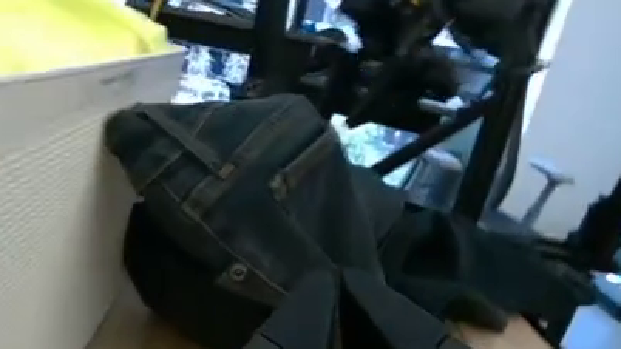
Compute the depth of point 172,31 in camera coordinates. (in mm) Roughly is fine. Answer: ~1147 mm
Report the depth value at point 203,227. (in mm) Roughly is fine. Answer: ~269 mm
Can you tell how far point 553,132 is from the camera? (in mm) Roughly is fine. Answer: ~3187 mm
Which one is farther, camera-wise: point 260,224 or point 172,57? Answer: point 172,57
